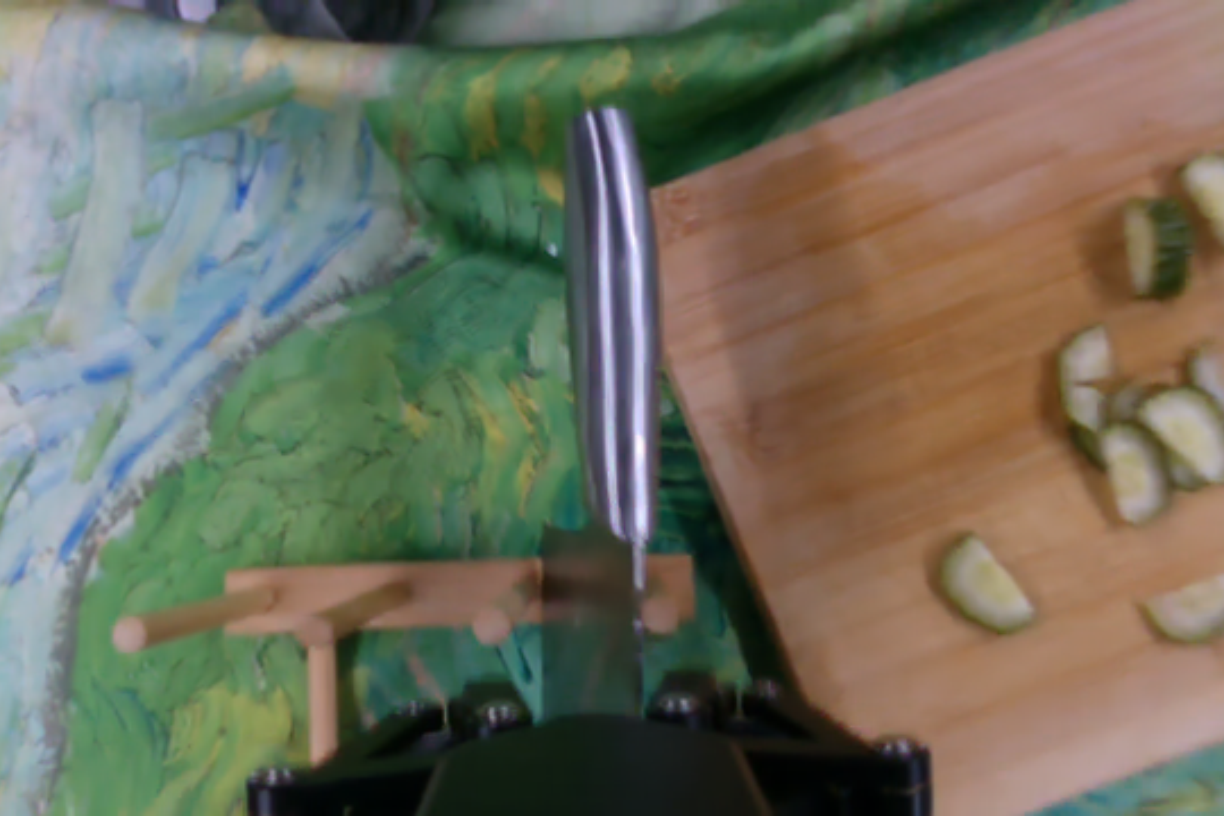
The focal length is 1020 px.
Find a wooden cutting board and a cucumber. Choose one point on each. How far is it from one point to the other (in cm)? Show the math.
Wooden cutting board: at (894, 252), depth ~ 34.1 cm
Cucumber: at (1202, 610), depth ~ 33.2 cm
Difference across the image ~ 15.2 cm
Depth difference = 34.1 - 33.2 = 0.9 cm
Distance = sqrt(difference across the image**2 + depth difference**2) = sqrt(15.2**2 + 0.9**2) = 15.2 cm
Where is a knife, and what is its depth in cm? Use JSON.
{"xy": [597, 554], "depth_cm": 29.1}
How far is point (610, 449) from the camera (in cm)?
26.8
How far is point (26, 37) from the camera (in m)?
0.356
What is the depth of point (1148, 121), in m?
0.340
